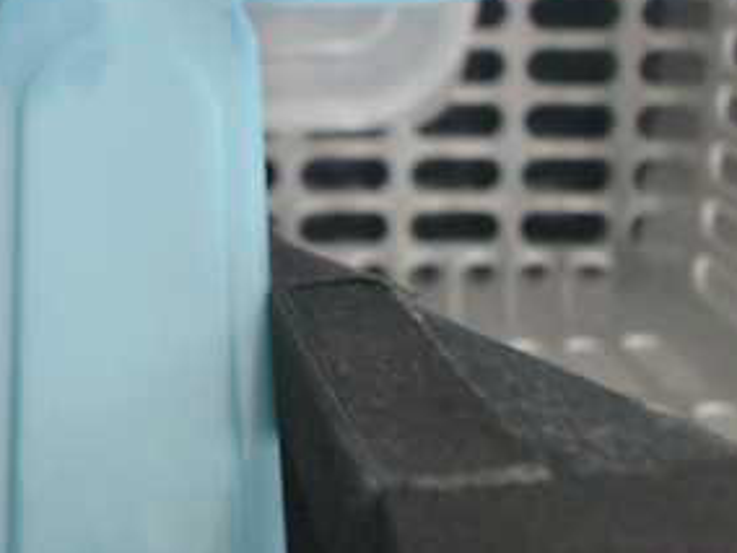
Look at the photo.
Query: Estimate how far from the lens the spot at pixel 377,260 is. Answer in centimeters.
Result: 44 cm
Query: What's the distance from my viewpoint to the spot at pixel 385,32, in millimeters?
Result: 356 mm
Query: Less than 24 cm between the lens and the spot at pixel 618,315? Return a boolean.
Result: false
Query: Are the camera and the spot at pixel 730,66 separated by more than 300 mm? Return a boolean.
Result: true
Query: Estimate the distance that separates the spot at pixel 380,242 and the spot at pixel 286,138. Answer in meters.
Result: 0.04 m
